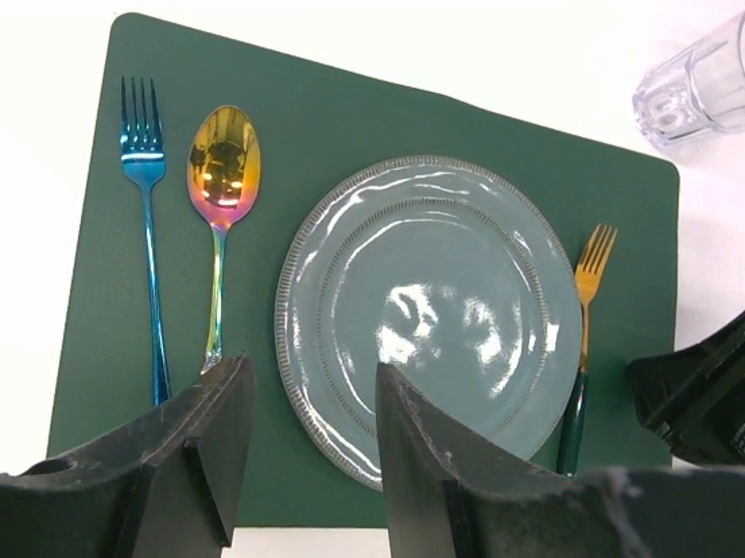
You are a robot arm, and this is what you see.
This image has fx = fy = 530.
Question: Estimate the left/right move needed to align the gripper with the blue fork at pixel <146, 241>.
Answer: Left by 10.4 centimeters.

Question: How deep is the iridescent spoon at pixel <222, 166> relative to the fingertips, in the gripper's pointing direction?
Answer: Roughly 17.0 centimeters.

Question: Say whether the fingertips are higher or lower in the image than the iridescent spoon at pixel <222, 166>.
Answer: Lower.

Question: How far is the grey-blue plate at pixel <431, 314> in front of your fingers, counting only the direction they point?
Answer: Roughly 14.0 centimeters.

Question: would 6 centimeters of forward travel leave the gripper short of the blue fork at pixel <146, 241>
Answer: Yes.

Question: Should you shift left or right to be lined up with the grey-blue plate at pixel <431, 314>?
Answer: Right.

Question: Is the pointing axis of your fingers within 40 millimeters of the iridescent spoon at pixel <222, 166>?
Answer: No.

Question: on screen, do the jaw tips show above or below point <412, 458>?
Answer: Above.

